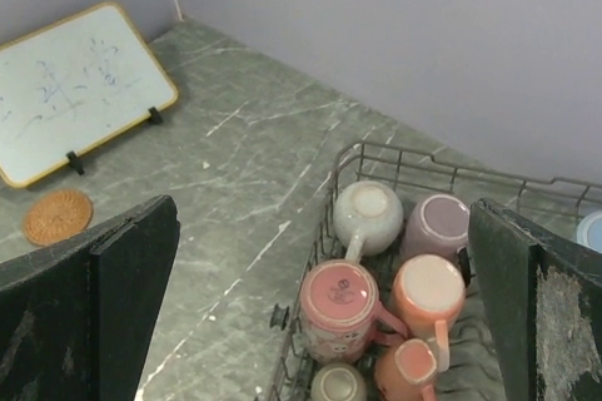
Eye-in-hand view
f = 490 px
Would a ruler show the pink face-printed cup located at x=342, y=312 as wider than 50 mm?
yes
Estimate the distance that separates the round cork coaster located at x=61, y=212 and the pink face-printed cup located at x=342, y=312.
485 mm
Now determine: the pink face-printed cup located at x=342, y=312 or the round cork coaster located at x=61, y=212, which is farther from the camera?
the round cork coaster
